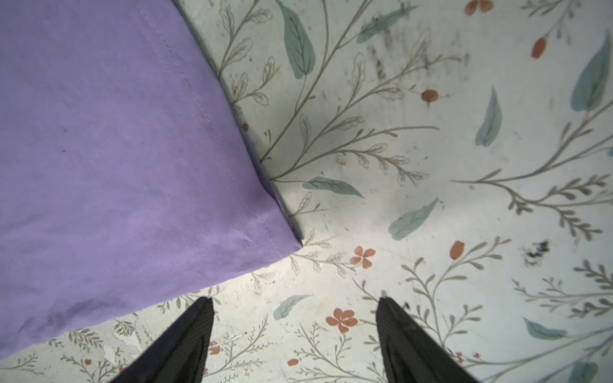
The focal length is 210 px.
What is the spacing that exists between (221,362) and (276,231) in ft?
0.368

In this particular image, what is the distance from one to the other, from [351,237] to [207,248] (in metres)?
0.093

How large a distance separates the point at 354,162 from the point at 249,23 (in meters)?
0.085

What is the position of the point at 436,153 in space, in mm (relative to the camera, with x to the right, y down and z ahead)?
(76, -17, 115)

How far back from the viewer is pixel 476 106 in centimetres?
10.8

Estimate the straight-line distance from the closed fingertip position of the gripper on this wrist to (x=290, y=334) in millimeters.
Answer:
75

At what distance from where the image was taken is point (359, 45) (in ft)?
0.347

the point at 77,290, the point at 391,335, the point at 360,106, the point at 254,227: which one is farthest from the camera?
the point at 77,290

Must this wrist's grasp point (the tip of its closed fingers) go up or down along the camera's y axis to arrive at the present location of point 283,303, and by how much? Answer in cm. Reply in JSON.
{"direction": "down", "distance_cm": 2.4}

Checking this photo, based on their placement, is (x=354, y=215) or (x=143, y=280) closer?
(x=354, y=215)

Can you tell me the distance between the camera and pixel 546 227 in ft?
0.394

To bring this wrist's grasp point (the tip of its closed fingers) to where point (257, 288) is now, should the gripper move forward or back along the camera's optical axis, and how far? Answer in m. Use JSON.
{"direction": "forward", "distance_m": 0.051}

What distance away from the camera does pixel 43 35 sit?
11.6cm

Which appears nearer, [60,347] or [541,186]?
[541,186]

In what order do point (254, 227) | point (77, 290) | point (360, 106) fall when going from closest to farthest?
point (360, 106) < point (254, 227) < point (77, 290)

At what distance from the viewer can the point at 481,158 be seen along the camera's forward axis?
11.4cm

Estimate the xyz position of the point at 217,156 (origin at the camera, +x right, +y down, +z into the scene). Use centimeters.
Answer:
(-4.5, -1.6, 12.4)

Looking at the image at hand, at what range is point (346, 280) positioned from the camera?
0.138 m

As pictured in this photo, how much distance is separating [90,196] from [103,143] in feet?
0.117

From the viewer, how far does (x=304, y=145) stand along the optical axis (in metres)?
0.120

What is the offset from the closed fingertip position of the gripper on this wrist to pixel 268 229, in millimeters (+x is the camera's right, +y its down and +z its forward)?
(-15, -25, 39)

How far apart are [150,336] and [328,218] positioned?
0.159 m

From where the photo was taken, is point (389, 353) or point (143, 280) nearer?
point (389, 353)

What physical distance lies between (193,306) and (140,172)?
8.8cm

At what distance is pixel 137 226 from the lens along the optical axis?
0.140 metres

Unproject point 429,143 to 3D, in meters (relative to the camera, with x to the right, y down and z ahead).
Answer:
(0.071, -0.021, 0.114)

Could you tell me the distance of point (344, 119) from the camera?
11.5 cm
